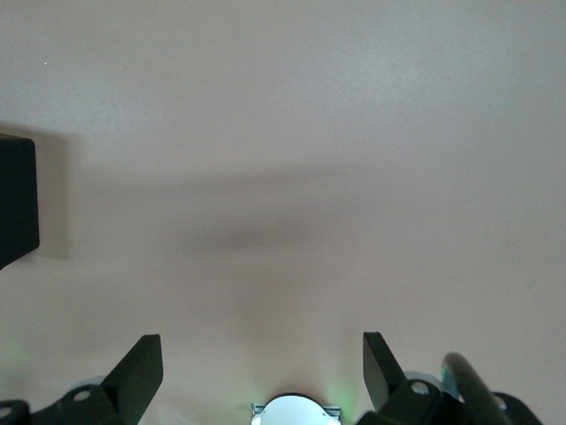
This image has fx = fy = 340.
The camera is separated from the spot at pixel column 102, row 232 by 669 millimetres.
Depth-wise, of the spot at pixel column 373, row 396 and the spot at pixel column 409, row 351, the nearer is the spot at pixel column 373, row 396.
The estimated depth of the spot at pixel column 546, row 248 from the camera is 560 millimetres.
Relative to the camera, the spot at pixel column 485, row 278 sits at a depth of 589 millimetres.
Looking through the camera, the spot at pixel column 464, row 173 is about 546 millimetres away.
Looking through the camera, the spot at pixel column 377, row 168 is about 563 millimetres away.
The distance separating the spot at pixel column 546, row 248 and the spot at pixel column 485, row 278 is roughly 104 millimetres.
